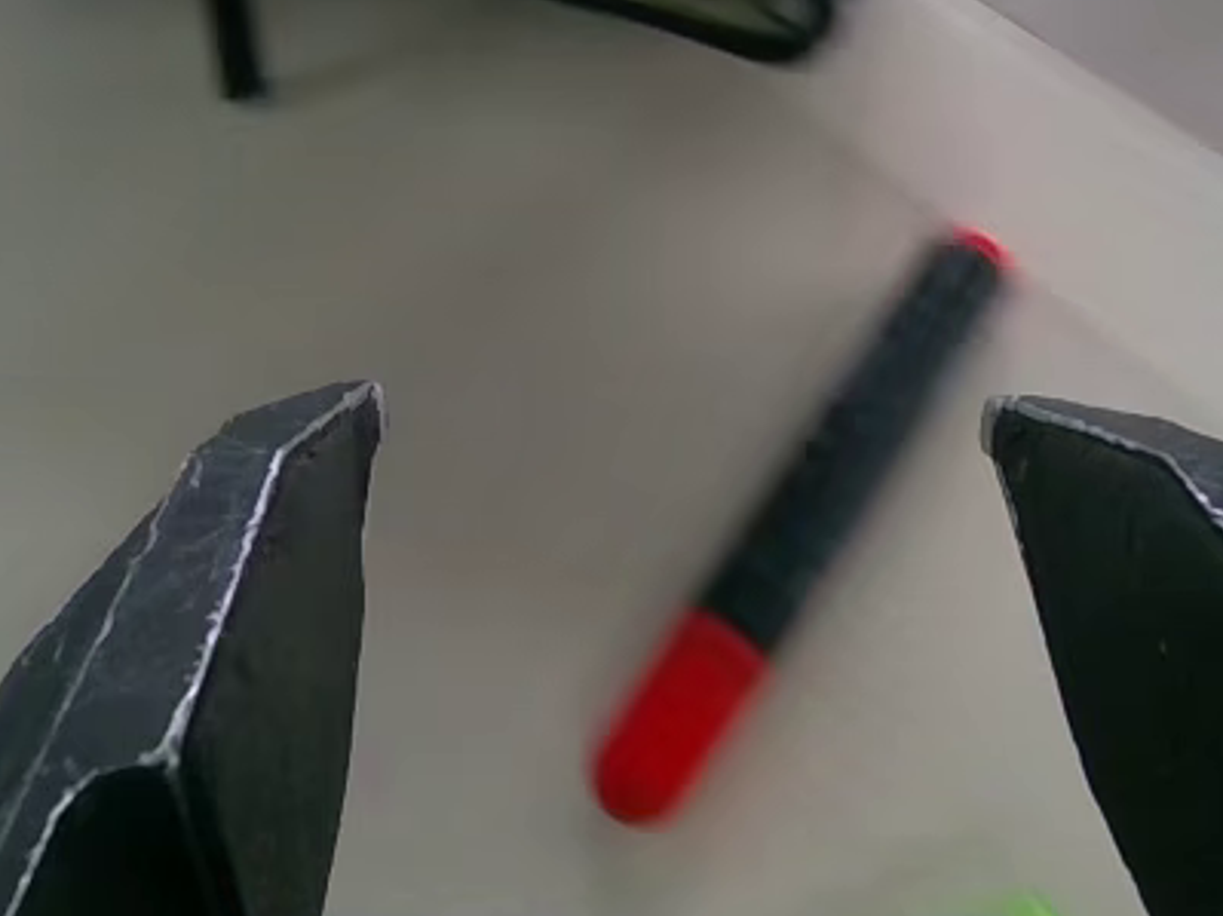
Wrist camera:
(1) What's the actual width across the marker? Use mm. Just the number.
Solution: 15
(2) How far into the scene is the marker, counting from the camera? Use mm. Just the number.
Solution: 187
